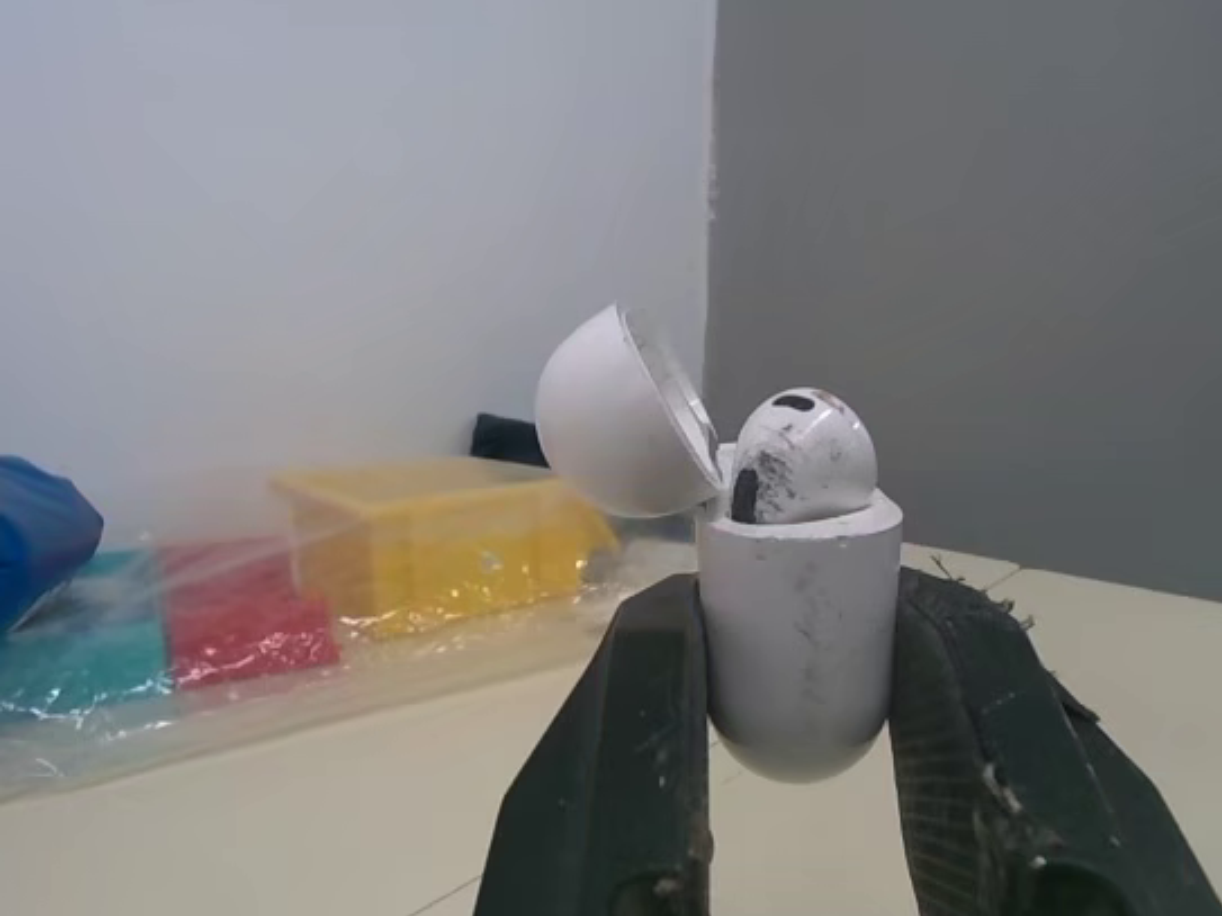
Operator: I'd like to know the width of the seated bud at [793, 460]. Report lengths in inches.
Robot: 0.5 inches
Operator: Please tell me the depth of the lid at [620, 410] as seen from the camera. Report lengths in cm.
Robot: 8.0 centimeters
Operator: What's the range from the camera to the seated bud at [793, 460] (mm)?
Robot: 82 millimeters
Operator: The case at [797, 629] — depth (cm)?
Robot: 8.1 centimeters
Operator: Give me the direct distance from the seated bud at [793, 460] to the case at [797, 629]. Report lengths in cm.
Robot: 1.6 centimeters
